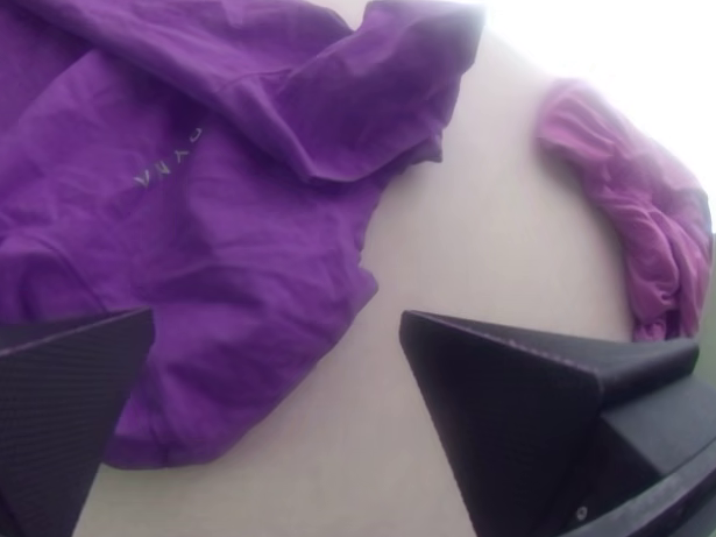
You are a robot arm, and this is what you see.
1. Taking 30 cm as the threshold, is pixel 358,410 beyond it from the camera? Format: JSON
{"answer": false}
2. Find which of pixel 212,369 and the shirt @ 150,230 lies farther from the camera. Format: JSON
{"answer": "shirt @ 150,230"}
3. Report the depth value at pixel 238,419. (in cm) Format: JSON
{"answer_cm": 16.8}
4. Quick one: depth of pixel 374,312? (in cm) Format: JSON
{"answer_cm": 22.8}
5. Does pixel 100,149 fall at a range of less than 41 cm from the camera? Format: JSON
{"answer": true}
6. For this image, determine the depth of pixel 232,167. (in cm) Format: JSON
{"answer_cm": 20.1}
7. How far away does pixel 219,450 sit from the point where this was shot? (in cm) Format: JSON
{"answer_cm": 16.6}
